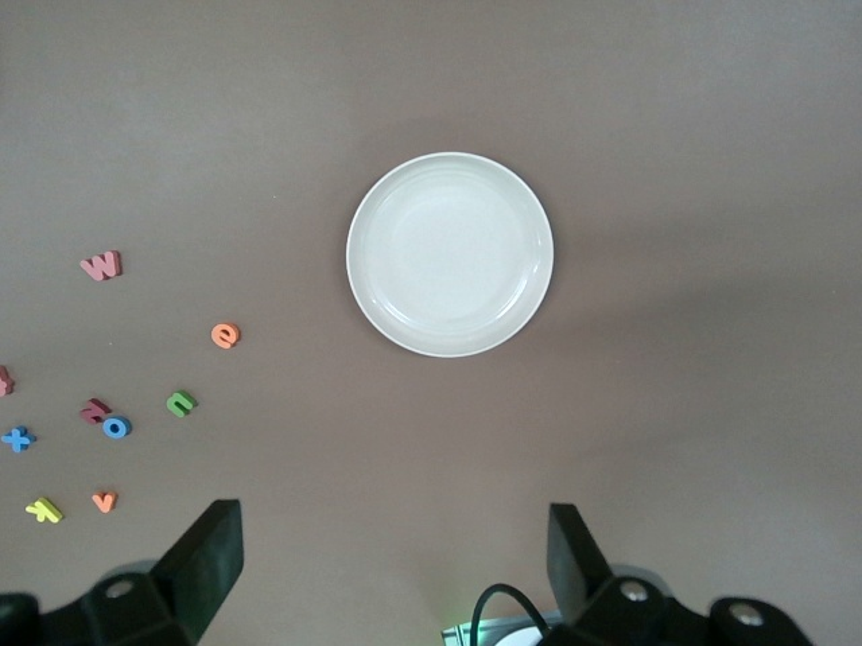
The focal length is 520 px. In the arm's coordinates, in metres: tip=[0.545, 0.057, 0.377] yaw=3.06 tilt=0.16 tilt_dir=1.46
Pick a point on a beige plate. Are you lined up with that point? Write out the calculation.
Beige plate: at (449, 255)
Going straight down, the gripper lands at: (420, 282)
Gap right in the picture ~ 0.029 m
Gap up in the picture ~ 0.027 m
Picture right, in the arm's axes = (cos(yaw), sin(yaw)) = (cos(3.06), sin(3.06)) = (-0.997, 0.082)
Picture up, in the arm's axes = (-sin(yaw), cos(yaw)) = (-0.082, -0.997)
Move = gap right * picture right + gap up * picture up = 0.029 * (-0.997, 0.082) + 0.027 * (-0.082, -0.997) = (-0.031, -0.025) m
Target = tip + move = (0.545, 0.057) + (-0.031, -0.025) = (0.514, 0.032) m
Distance to move = sqrt((-0.031)**2 + (-0.025)**2) = 0.040 m
Lined up (within 0.02 m)? 0.040 >= 0.02, so no
